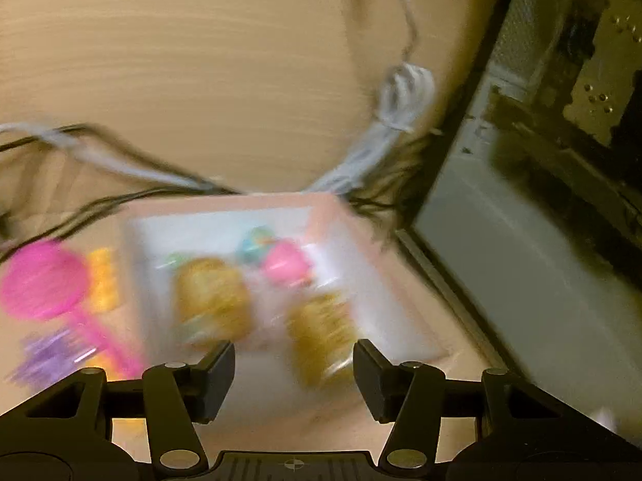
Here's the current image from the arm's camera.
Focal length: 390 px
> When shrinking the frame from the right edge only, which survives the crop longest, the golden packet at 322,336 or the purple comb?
The purple comb
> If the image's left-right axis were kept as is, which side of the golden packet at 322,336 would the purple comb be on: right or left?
Left
